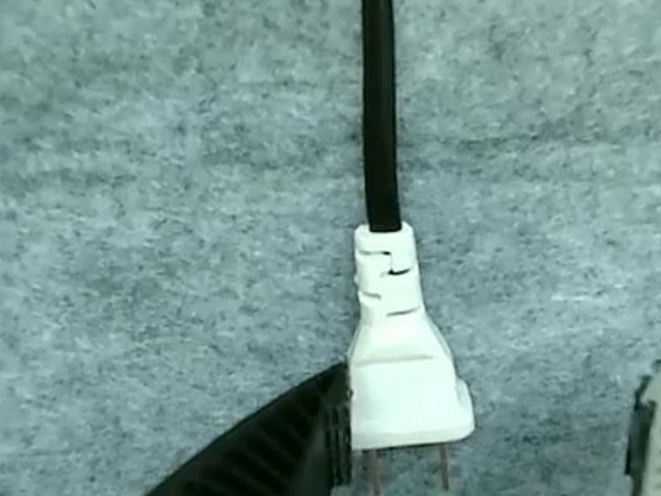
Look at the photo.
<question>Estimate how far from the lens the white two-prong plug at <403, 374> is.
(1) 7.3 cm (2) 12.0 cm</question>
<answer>(2) 12.0 cm</answer>
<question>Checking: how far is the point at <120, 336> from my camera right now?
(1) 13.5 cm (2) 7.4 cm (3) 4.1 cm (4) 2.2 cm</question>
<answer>(1) 13.5 cm</answer>
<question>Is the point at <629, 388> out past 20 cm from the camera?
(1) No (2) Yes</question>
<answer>(1) No</answer>
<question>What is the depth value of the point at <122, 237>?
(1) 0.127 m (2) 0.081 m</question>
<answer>(1) 0.127 m</answer>
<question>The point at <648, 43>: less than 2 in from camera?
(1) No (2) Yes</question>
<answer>(1) No</answer>
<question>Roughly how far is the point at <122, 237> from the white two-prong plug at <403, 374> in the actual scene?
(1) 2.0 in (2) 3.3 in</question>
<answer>(1) 2.0 in</answer>
